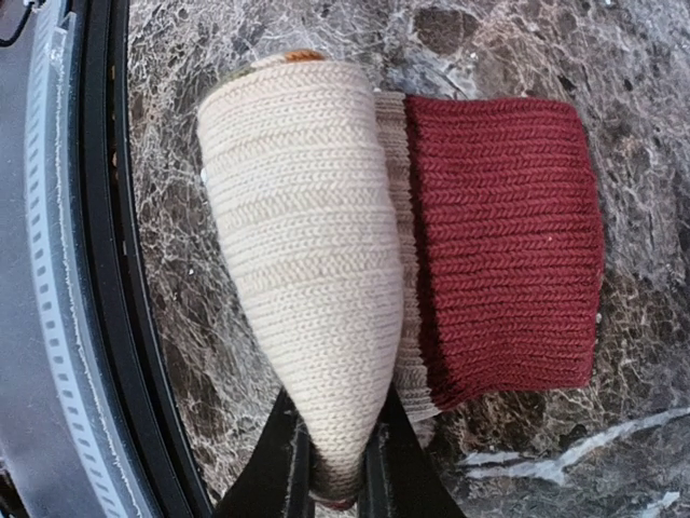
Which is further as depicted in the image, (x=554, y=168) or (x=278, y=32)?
(x=278, y=32)

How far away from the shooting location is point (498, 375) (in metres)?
0.07

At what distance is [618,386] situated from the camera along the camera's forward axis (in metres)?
0.07

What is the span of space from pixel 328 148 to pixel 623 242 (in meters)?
0.07

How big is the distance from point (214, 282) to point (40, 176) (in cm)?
15.9

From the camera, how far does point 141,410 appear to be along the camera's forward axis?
14.6 cm

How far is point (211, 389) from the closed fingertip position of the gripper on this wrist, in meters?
0.07

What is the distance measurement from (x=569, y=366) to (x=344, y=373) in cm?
5.0

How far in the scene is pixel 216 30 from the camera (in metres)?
0.11

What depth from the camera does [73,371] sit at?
168 millimetres

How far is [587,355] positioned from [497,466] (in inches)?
1.71

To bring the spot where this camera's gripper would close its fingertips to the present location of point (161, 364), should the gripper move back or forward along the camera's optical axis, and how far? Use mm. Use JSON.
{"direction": "forward", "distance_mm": 56}

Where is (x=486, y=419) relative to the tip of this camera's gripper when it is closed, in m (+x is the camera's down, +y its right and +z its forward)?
(0.012, 0.039, 0.006)

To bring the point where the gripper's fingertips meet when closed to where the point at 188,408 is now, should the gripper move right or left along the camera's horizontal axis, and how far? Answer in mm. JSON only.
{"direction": "left", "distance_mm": 60}

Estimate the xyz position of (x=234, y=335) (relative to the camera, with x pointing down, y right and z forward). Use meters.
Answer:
(0.025, -0.033, 0.118)

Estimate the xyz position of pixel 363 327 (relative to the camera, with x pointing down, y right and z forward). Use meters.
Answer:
(0.011, 0.005, 0.062)

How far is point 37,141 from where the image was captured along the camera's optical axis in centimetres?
17.5

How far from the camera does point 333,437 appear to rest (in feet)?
0.20

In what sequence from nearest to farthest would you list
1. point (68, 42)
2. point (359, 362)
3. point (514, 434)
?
1. point (359, 362)
2. point (514, 434)
3. point (68, 42)

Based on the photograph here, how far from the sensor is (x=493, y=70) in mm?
80

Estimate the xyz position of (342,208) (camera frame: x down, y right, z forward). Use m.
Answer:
(-0.009, 0.001, 0.062)

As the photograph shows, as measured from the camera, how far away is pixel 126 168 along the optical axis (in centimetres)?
13.8

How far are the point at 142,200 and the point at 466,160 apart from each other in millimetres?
121

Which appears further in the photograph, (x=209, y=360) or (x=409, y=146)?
(x=209, y=360)

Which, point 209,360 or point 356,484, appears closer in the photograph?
point 356,484

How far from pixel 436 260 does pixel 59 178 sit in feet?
0.64

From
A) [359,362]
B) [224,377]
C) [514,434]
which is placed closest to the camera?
[359,362]
